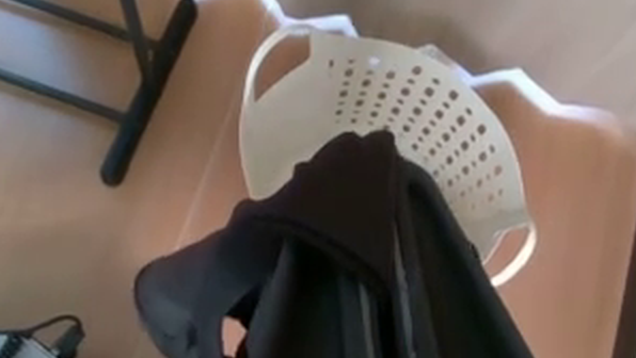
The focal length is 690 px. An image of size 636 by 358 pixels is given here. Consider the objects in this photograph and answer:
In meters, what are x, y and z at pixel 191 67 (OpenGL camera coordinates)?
(-0.250, 0.221, -1.386)

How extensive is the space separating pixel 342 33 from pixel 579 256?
646 mm

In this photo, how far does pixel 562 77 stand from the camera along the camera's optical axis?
1318 mm

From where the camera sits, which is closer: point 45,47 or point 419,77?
point 419,77

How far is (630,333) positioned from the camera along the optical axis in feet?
4.07

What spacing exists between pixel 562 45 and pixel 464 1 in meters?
0.20

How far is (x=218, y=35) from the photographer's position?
1.41 metres

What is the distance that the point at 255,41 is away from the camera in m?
1.41

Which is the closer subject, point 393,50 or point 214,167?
point 393,50

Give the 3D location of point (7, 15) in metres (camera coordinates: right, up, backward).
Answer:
(-0.616, 0.324, -1.380)

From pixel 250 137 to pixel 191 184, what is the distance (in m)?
0.33

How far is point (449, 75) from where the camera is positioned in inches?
42.26

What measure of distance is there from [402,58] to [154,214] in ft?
1.78

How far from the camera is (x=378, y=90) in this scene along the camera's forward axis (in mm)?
1176

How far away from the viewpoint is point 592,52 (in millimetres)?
1215

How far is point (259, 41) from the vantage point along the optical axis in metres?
1.41

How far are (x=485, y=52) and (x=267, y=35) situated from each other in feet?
1.42

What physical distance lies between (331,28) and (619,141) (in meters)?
0.63

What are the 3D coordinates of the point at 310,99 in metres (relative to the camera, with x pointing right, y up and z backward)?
(-0.010, 0.132, -1.163)

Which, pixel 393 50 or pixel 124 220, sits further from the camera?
pixel 124 220

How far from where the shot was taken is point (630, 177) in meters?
1.39
